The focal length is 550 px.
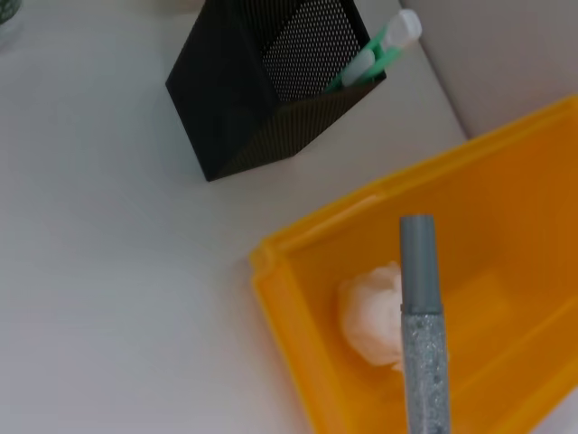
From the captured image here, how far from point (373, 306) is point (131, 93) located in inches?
7.81

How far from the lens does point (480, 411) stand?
32.6cm

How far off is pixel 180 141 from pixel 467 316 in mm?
244

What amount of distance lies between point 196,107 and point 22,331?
0.505 ft

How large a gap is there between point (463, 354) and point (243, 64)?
255 mm

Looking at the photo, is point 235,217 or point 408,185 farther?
point 235,217

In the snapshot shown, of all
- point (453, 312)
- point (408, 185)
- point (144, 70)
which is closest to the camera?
point (408, 185)

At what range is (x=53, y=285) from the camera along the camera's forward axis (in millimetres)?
292

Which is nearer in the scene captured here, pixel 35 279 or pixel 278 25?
pixel 35 279

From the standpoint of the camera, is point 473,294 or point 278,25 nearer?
point 278,25

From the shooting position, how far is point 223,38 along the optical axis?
0.277 metres

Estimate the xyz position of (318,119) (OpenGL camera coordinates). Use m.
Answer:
(0.013, 0.055, -0.309)

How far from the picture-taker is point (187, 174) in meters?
0.344

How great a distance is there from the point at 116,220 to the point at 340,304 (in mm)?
146

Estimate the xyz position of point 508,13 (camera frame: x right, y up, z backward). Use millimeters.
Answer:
(156, 150, -405)

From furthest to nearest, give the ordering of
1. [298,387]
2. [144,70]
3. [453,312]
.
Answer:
1. [453,312]
2. [144,70]
3. [298,387]

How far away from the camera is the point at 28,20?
326 millimetres

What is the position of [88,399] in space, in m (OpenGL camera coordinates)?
(-0.106, -0.094, -0.285)

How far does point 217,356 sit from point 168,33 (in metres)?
0.213

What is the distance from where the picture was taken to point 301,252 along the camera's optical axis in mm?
360

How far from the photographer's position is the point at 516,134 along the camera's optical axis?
318mm

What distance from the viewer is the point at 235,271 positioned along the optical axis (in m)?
0.341

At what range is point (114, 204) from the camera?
0.318m
